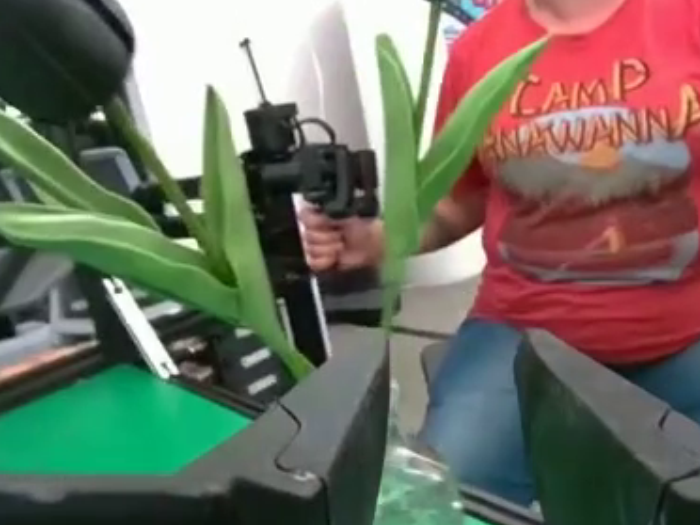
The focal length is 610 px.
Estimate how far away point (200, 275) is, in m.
0.194
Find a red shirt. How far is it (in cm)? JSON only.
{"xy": [620, 270], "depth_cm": 73.7}
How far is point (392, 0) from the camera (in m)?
3.190
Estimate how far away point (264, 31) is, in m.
3.253
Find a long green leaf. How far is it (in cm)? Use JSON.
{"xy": [127, 251], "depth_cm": 16.8}
